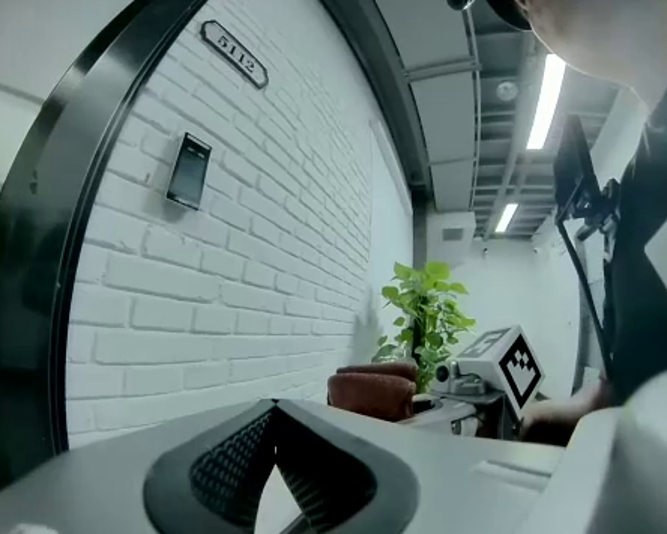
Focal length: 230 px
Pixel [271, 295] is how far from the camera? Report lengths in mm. I'd estimate 627 mm.
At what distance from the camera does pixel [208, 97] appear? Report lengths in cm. 43.1 cm, roughly.
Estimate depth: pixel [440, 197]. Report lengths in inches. Somewhere near 140.8 in.
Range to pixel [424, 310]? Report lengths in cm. I'd estimate 142.5 cm.
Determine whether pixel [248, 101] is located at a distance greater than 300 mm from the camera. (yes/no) yes
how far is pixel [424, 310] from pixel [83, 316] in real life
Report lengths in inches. Straight line: 61.3 in.
